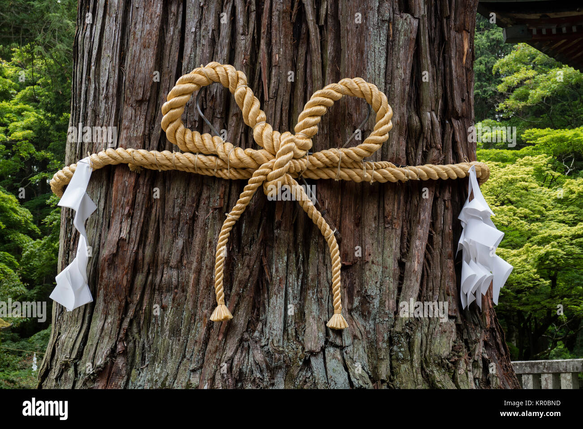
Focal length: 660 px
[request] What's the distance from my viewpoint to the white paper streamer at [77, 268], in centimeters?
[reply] 315.0 cm
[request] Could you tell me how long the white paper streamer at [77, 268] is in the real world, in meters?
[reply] 0.720 m
